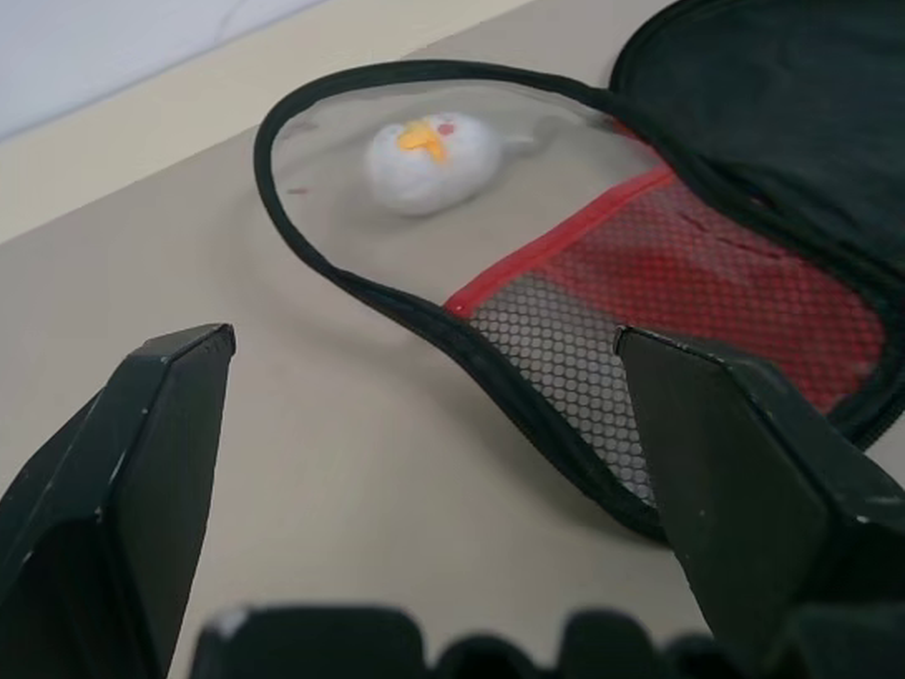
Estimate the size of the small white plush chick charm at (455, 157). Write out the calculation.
Actual span ≈ 6.7 cm
Opposite edges: (369, 179), (503, 146)
Span in the image = √((503 − 369)² + (179 − 146)²) = 138 px
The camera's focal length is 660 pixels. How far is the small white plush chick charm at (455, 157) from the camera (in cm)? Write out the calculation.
Depth = focal length × actual span / span in the image = 660 × 6.7 / 138 = 32.0 cm
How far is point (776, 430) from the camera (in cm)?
6.6
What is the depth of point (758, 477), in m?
0.067
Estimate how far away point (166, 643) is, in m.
0.070
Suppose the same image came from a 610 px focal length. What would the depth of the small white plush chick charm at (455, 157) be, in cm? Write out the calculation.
Depth = focal length × actual span / span in the image = 610 × 6.7 / 138 = 29.6 cm
